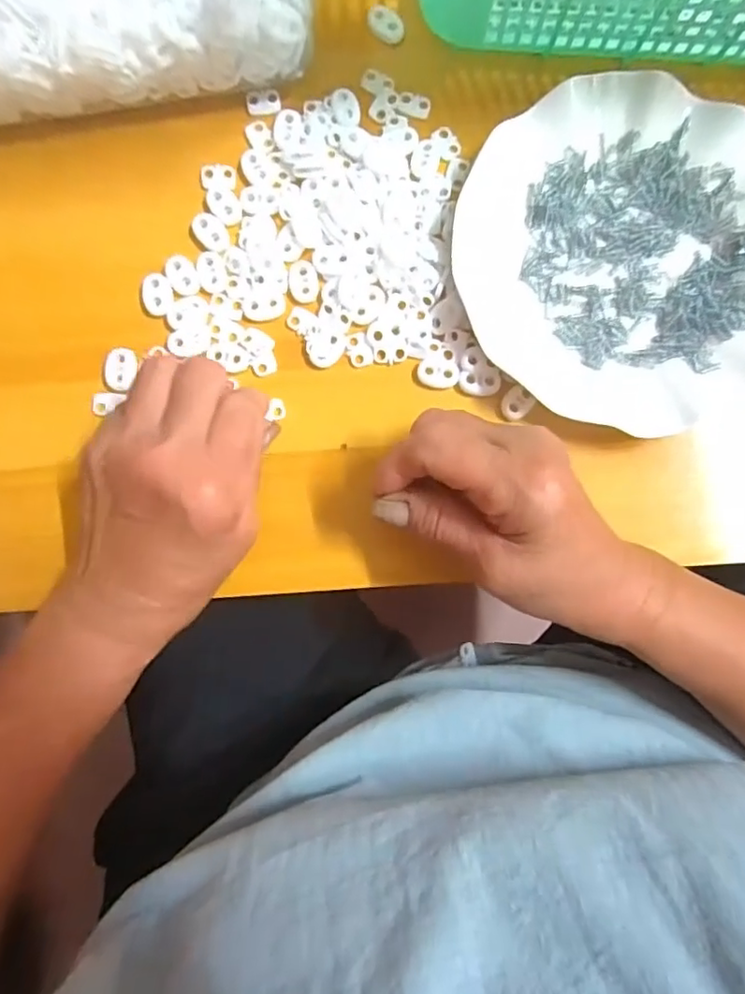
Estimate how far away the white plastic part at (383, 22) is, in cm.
33.6
